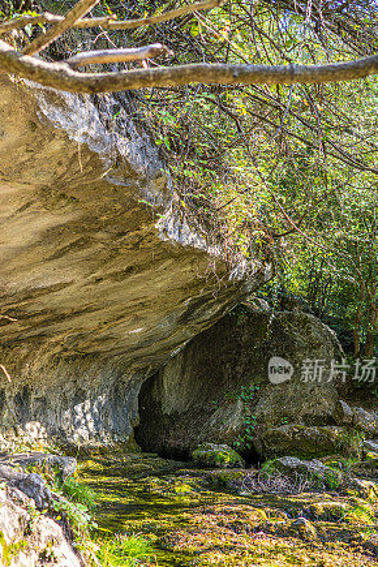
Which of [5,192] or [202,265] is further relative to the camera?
[202,265]

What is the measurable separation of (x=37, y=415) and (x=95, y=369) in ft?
6.91

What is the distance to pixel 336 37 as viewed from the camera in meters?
6.30

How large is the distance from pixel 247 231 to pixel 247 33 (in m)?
3.41

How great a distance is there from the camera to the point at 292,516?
635 centimetres

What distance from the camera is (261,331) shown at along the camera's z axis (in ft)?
44.7

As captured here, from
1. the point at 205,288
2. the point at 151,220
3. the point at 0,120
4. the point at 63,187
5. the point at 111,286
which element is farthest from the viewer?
the point at 205,288

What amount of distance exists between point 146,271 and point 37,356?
3.04 meters

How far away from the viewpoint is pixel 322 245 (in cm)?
813

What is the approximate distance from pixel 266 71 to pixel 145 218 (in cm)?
480

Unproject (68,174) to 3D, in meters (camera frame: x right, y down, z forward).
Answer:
(-1.17, -1.03, 5.61)

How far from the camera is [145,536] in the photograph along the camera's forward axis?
5210 millimetres

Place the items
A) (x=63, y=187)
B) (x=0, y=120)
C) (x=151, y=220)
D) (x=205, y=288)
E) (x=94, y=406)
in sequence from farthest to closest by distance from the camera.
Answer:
(x=94, y=406)
(x=205, y=288)
(x=151, y=220)
(x=63, y=187)
(x=0, y=120)

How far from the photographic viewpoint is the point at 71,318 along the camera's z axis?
366 inches

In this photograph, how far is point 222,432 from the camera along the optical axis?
12.0m

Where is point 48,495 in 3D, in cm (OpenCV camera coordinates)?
(-93, 141, 357)

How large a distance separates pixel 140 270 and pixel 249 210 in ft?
5.68

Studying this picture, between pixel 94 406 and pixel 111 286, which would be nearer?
pixel 111 286

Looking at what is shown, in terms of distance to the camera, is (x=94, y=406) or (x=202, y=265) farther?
(x=94, y=406)

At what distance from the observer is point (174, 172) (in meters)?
6.88

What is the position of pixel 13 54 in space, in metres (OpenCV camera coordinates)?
(-0.58, -0.75, 1.97)

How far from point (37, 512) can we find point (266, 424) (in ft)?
30.7

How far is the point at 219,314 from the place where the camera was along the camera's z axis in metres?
12.6
